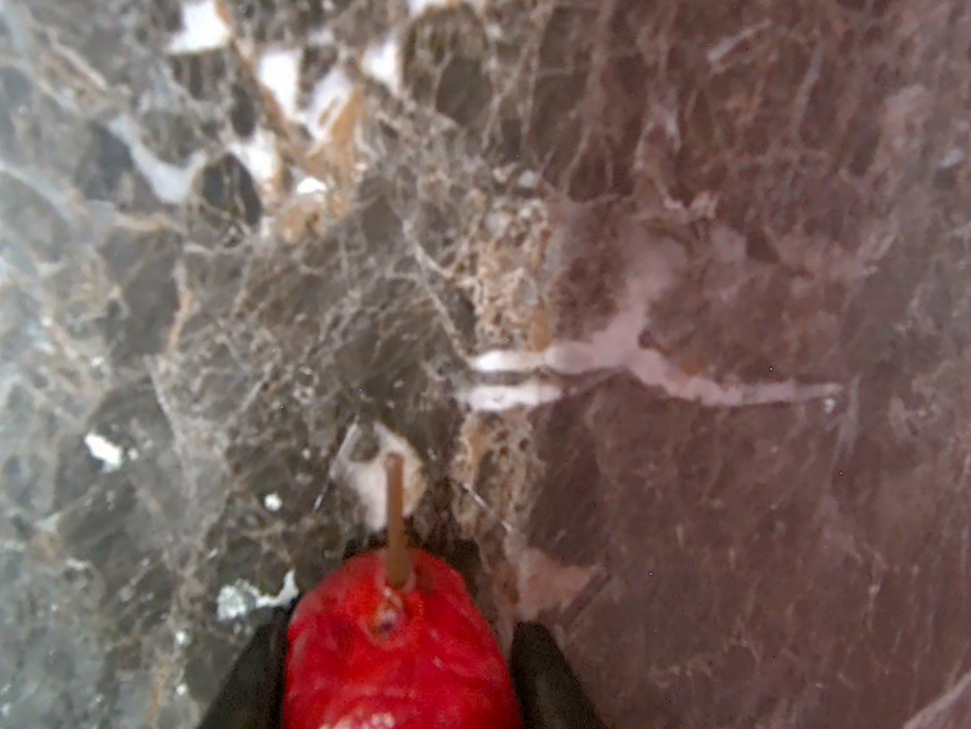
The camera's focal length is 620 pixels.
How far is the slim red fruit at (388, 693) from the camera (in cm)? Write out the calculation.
Physical size ≈ 2.7 cm
Edge pixels: (285, 693), (513, 693)
Size in the image = 513 − 285 = 228 px
Distance = focal length × physical size / size in the image = 620 × 2.7 / 228 = 7.3 cm
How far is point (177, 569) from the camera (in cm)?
9.1
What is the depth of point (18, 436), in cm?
8.2
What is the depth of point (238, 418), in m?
0.088
